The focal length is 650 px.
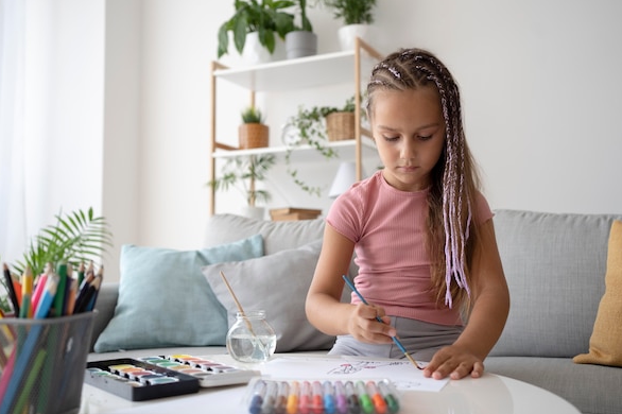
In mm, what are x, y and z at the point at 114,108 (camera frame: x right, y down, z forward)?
(-1080, -539, 3569)

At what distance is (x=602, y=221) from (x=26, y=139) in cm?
290

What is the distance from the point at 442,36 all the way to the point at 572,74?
0.61m

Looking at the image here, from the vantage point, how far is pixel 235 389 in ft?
2.78

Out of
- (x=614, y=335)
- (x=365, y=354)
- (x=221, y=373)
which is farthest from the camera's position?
(x=614, y=335)

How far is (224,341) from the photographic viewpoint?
1.98 m

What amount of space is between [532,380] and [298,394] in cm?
105

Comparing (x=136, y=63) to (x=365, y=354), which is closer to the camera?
(x=365, y=354)

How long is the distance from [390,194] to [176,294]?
0.90 metres

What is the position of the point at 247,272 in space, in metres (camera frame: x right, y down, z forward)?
(-0.19, 0.20, 1.99)

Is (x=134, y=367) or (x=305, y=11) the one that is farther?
(x=305, y=11)

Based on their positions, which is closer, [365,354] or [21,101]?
[365,354]

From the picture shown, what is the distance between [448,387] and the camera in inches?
33.7

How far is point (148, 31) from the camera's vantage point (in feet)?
12.3

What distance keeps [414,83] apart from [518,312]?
3.27ft

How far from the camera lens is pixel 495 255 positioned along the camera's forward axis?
1.25 m

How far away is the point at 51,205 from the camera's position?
138 inches

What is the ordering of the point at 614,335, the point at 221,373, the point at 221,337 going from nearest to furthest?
the point at 221,373
the point at 614,335
the point at 221,337

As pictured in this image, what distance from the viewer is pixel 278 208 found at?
3.25 meters

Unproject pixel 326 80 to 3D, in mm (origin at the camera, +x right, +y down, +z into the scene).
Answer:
(76, -625, 3199)

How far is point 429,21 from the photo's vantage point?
3032 millimetres

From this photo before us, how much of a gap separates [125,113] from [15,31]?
0.70 m

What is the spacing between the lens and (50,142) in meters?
3.54
